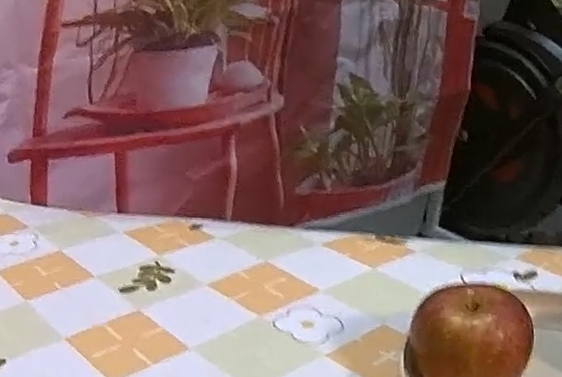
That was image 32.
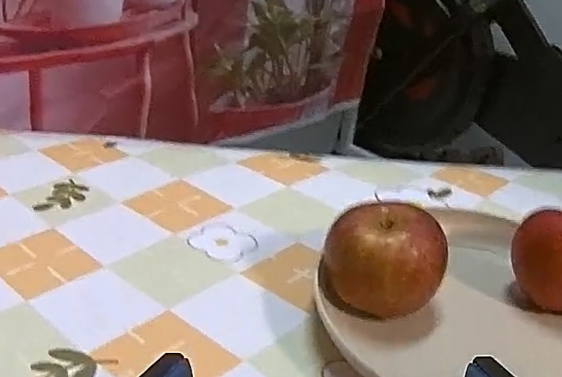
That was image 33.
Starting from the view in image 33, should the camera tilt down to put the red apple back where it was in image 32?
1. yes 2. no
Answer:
2.
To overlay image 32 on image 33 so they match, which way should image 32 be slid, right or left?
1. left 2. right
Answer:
1.
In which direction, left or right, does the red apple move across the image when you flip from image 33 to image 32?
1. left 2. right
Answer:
2.
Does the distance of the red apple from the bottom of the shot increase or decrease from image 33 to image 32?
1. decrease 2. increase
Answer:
1.
